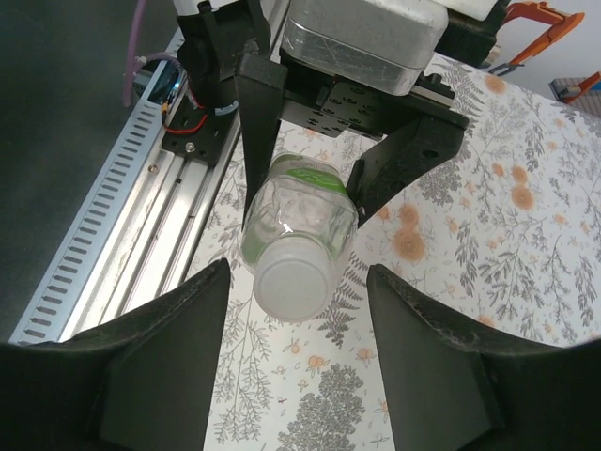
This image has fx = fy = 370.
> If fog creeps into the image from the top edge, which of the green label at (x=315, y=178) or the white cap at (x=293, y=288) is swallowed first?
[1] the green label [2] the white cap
1
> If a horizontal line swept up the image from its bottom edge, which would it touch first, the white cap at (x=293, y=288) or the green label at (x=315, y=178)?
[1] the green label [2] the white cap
2
